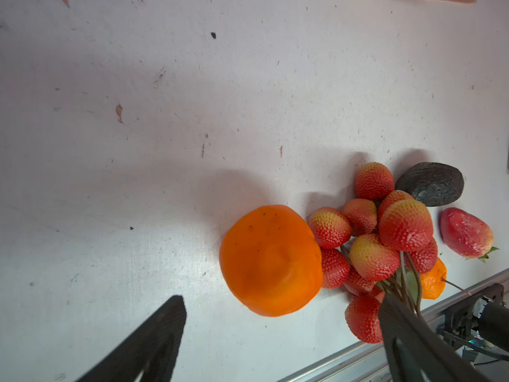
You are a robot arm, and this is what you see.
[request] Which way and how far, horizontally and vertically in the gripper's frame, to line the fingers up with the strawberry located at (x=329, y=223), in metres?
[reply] The sideways and vertical offset from the gripper's axis to the strawberry located at (x=329, y=223) is 0.047 m to the right and 0.024 m down.
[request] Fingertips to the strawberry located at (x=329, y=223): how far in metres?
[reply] The Euclidean distance from the gripper fingertips to the strawberry located at (x=329, y=223) is 0.108 m.
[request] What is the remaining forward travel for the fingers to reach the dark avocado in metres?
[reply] The remaining forward travel before the fingers are even with the dark avocado is 0.154 m.
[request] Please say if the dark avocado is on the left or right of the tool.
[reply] For alignment with the dark avocado, the direction of travel is right.
